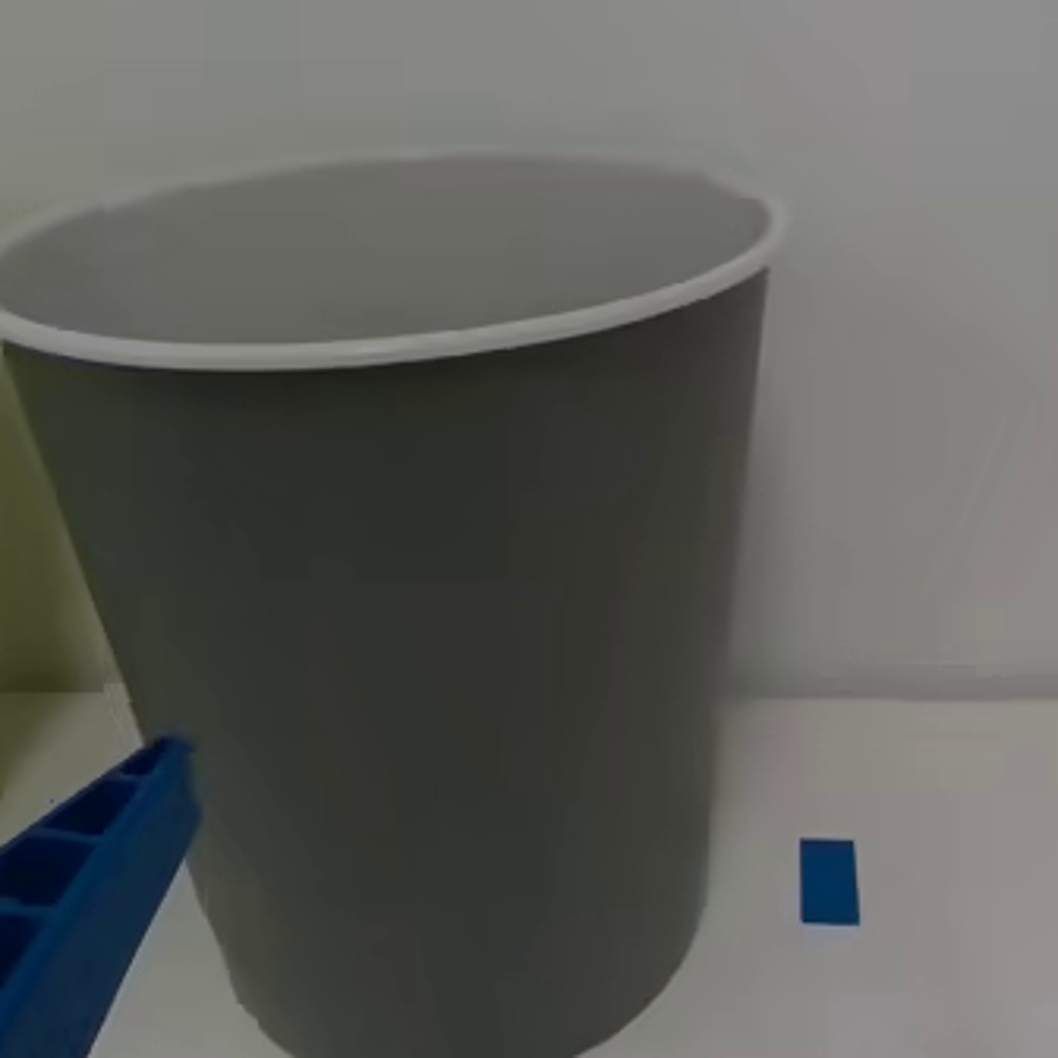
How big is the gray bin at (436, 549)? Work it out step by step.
True size ≈ 27.4 cm
Opposite edges: (281, 1045), (382, 163)
Size in the image = √((382 − 281)² + (1045 − 163)²) = 888 px
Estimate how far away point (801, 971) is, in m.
0.380
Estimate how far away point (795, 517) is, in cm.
48.4
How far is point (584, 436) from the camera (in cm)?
26.2
